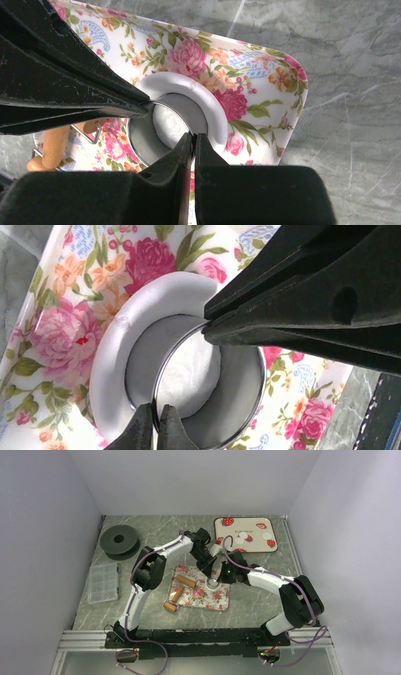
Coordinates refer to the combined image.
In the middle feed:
How far forward of the tool tip is the flattened white dough at (109, 359), along the tool axis? Answer: roughly 1.4 cm
My fingers vs the flattened white dough at (109, 359): how far apart, left to right? Answer: 2.0 cm to the left
